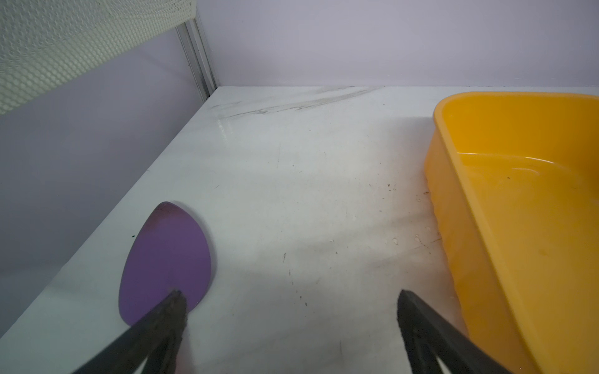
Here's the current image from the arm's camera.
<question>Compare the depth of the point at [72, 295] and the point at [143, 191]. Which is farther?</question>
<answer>point at [143, 191]</answer>
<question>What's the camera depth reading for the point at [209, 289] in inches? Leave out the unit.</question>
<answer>6.7</answer>
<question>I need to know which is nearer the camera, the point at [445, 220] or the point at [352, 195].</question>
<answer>point at [445, 220]</answer>
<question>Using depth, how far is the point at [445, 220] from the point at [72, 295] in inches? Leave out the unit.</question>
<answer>12.2</answer>
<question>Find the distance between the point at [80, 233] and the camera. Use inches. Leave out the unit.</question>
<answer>9.2</answer>
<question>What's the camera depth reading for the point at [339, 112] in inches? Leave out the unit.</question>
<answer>12.7</answer>
